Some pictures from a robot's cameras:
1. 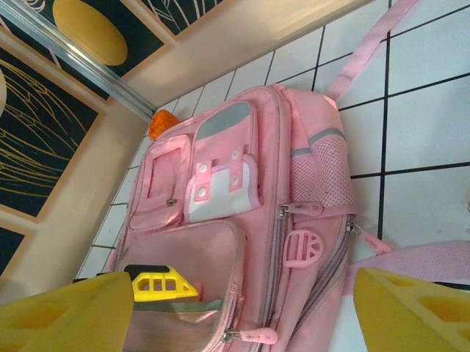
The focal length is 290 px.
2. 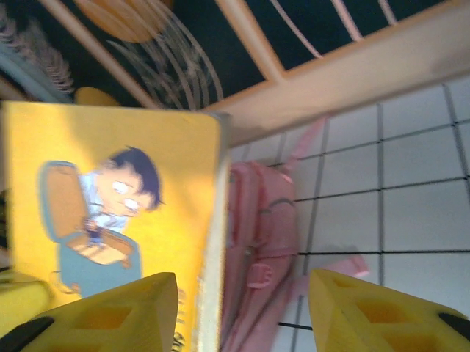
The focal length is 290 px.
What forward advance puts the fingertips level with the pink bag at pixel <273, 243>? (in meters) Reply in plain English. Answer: 0.274 m or so.
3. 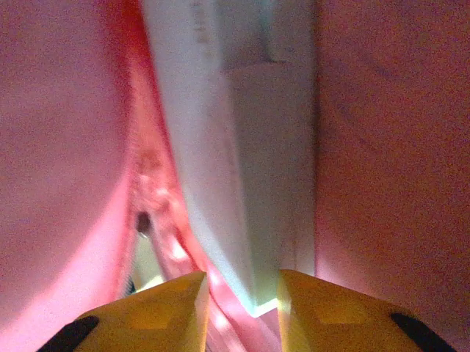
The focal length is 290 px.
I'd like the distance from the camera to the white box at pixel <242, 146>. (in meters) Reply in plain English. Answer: I'd say 0.070 m.
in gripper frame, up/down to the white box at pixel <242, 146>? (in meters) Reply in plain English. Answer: Jog 0.048 m up.
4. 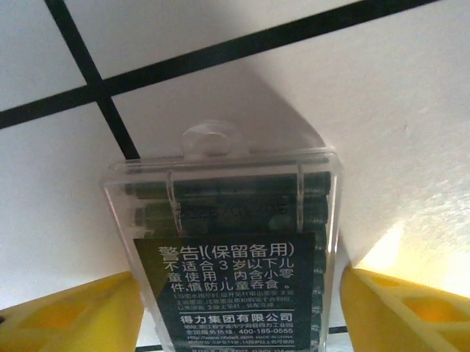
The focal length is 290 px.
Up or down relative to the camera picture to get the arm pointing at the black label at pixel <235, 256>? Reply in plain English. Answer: Up, in the image.
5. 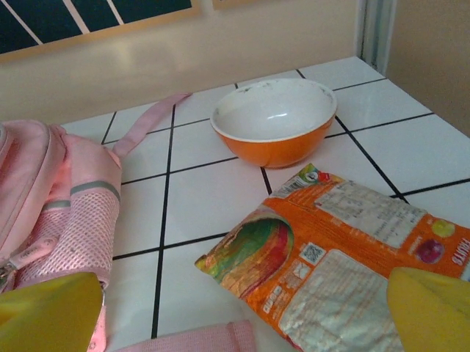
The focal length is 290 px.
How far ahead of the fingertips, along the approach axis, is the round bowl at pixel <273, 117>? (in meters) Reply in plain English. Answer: Something like 0.245 m.
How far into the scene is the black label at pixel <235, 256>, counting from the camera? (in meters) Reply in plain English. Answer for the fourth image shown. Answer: Approximately 0.075 m.
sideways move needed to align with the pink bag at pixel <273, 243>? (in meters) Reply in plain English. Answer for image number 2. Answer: 0.054 m to the right or so.
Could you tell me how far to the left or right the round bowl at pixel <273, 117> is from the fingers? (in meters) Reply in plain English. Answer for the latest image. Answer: Estimate: 0.039 m to the right.
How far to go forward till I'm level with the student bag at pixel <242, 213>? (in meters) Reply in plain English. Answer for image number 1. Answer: 0.202 m forward.
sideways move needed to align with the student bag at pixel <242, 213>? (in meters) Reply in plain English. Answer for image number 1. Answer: Close to 0.006 m to the right.
